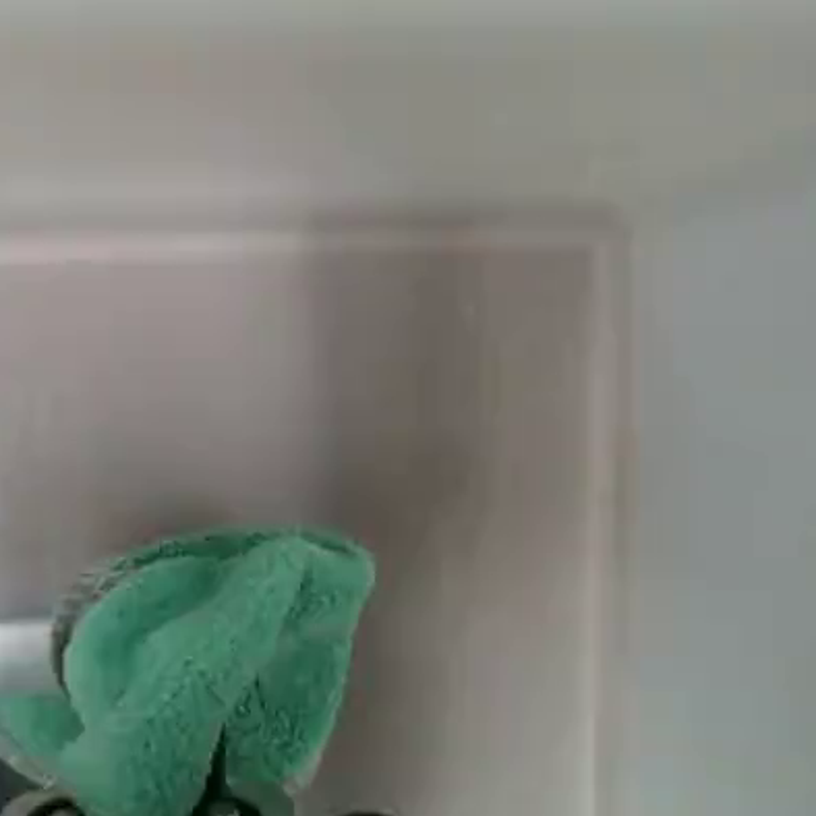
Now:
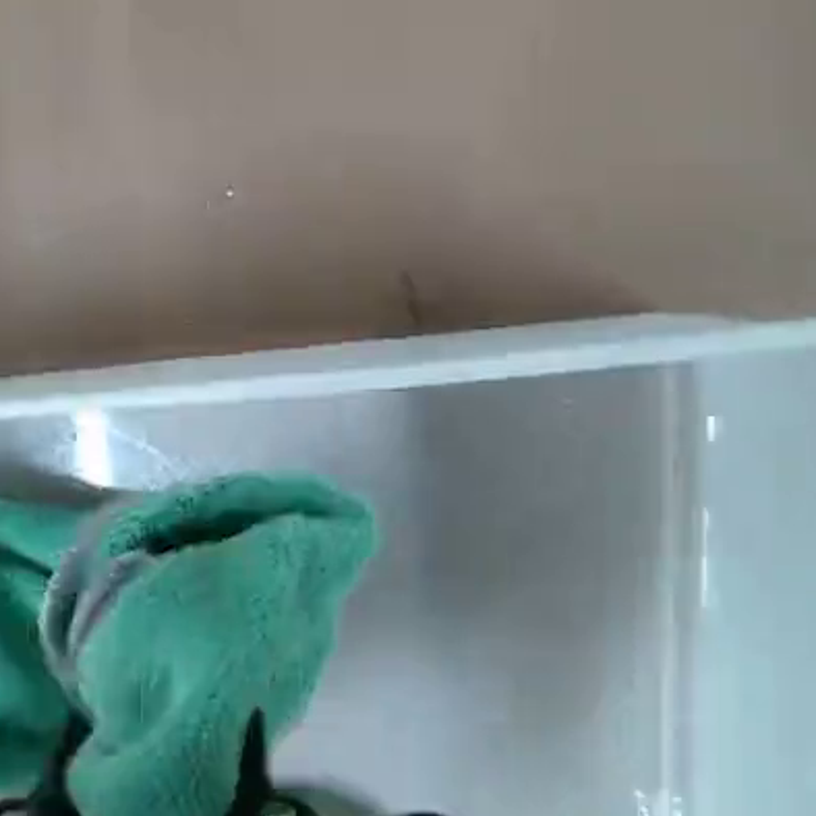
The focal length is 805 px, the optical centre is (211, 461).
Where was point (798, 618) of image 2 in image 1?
[699, 573]
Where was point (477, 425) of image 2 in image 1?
[386, 329]
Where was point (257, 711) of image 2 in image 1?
on the gripper
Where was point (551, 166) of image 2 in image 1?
[480, 19]
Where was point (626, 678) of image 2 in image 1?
[534, 659]
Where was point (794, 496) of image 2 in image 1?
[700, 430]
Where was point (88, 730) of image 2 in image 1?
on the gripper
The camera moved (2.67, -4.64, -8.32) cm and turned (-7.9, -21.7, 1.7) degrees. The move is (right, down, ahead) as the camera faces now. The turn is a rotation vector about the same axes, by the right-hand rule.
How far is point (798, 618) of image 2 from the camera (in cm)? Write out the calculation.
Same point in image 1: (699, 573)
Lens distortion: small
With the camera's turn undone = (699, 573) rotated by (7.9, 21.7, -1.7) degrees = (1269, 457)
Shift in x = 1269 - 798 = 471 px
Pixels from centre = 1269 - 211 = 1058 px
Depth = (focal length * move right - pixels from centre * move ahead) / shift = (805 * 2.67 - 1058 * (-8.32)) / 471 = (2149.35 - (-8802.56)) / 471 = 10951.91 / 471 = 23.3 cm
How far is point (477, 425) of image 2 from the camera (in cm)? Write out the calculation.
Same point in image 1: (386, 329)
Lens distortion: small
With the camera's turn undone = (386, 329) rotated by (7.9, 21.7, -1.7) degrees = (761, 163)
Shift in x = 761 - 477 = 284 px
Pixels from centre = 761 - 211 = 550 px
Depth = (focal length * move right - pixels from centre * move ahead) / shift = (805 * 2.67 - 550 * (-8.32)) / 284 = (2149.35 - (-4576)) / 284 = 6725.35 / 284 = 23.7 cm
